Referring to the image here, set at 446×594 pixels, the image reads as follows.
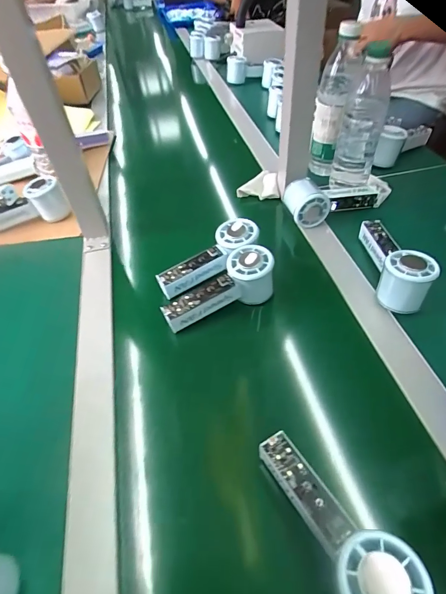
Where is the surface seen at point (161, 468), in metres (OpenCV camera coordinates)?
(-0.178, 0.500, 1.019)

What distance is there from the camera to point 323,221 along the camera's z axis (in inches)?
21.54

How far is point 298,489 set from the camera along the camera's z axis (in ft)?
0.931

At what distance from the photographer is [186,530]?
3.050 feet

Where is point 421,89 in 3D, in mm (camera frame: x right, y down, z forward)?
(699, -728, 1226)

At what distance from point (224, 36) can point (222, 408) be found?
1.161 m

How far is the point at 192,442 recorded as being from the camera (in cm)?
104.8

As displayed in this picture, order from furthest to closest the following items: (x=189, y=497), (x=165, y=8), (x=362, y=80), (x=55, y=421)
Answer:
(x=165, y=8) > (x=189, y=497) > (x=55, y=421) > (x=362, y=80)

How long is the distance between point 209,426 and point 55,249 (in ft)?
2.352

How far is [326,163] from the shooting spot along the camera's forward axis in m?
0.632

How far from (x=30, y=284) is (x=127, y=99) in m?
2.325

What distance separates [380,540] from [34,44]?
21.23 inches

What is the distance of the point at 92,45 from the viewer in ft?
4.151

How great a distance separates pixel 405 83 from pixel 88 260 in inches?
50.06

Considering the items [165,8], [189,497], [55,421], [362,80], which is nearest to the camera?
[362,80]

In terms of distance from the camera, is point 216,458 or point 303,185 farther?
point 216,458

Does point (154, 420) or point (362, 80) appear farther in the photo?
point (154, 420)

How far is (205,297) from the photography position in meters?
0.417

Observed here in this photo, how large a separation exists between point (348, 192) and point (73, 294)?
48.6 cm

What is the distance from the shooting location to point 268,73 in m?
0.952

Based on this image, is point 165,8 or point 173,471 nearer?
point 173,471

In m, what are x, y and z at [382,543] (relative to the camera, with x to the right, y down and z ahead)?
(0.109, 0.169, 0.239)

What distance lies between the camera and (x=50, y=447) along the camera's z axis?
23.44 inches
